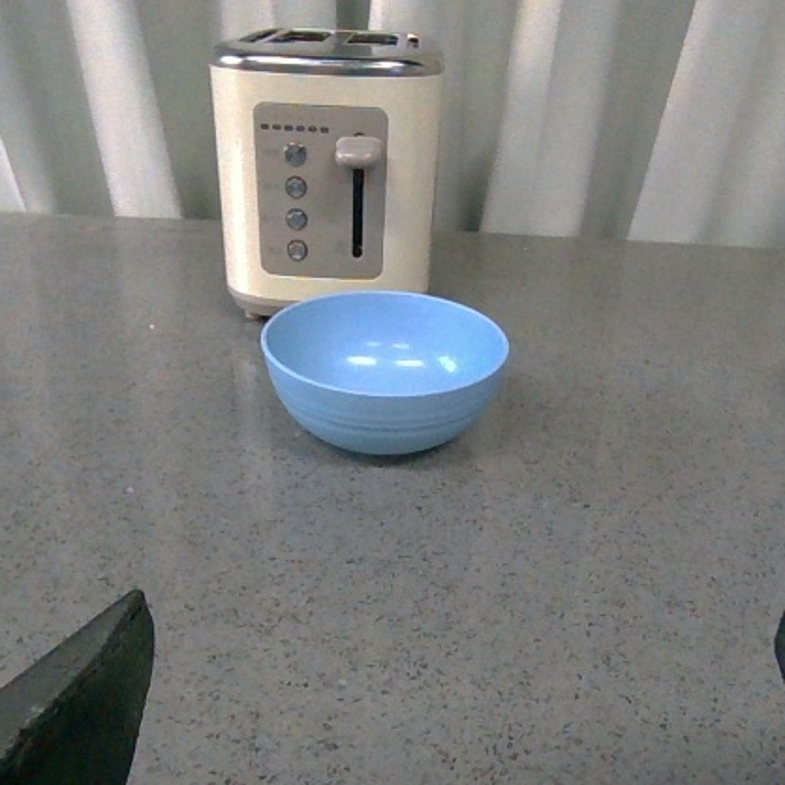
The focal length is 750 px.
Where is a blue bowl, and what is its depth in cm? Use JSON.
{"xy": [378, 370], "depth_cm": 46.0}
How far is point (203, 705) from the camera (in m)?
0.261
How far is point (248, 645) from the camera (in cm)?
28.6
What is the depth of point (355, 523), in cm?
35.5
